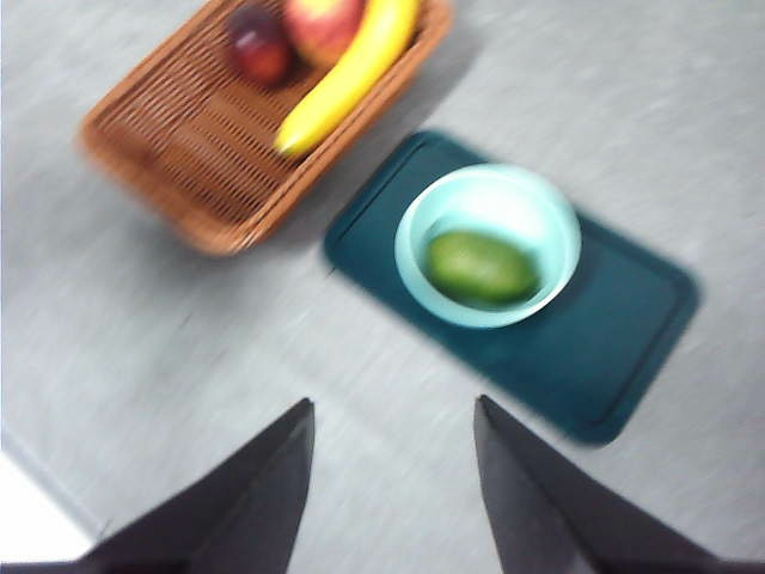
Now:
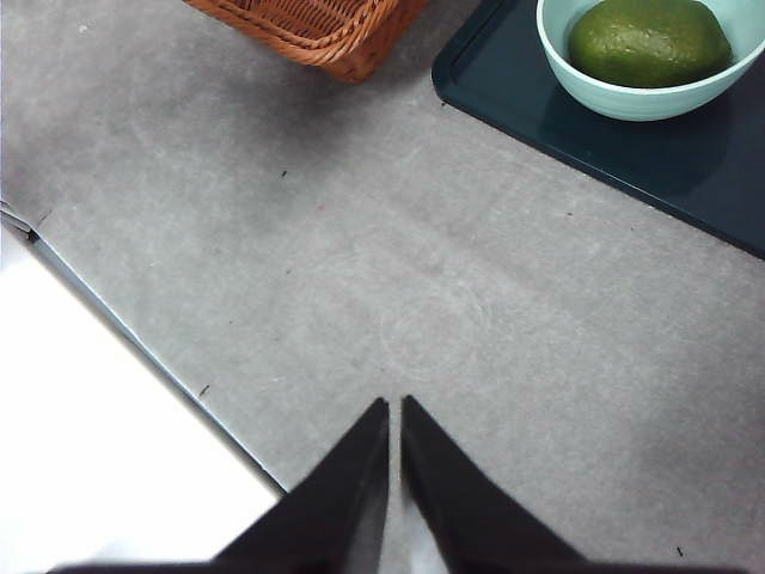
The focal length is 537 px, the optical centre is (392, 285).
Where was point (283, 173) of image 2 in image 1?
[183, 322]
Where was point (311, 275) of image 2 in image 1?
[208, 424]
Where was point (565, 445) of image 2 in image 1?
out of view
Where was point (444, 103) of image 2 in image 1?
[330, 273]
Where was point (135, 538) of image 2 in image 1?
out of view
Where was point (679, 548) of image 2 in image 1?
out of view
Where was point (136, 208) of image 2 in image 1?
[37, 344]
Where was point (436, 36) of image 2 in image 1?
[326, 209]
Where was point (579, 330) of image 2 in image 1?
[426, 484]
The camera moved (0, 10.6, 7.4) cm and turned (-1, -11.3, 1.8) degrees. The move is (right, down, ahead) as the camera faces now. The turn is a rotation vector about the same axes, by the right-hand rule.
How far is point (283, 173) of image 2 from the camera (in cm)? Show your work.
Same point in image 1: (183, 322)
Lens distortion: small
Corrected for the turn = (183, 322) rotated by (1, 11.3, -1.8) degrees = (299, 315)
Disparity in y = 315 - 173 = 142 px
Pixels from centre = 315 - 285 = 30 px
Depth = (focal length * move down - pixels from centre * move ahead) / disparity = (537 * 10.6 - 30 * 7.4) / 142 = (5692.2 - 222) / 142 = 5470.2 / 142 = 38.5 cm
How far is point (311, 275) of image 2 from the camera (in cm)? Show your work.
Same point in image 1: (208, 424)
Lens distortion: small
Corrected for the turn = (208, 424) rotated by (1, 11.3, -1.8) degrees = (325, 412)
Disparity in y = 412 - 275 = 137 px
Pixels from centre = 412 - 285 = 127 px
Depth = (focal length * move down - pixels from centre * move ahead) / disparity = (537 * 10.6 - 127 * 7.4) / 137 = (5692.2 - 939.8) / 137 = 4752.4 / 137 = 34.7 cm
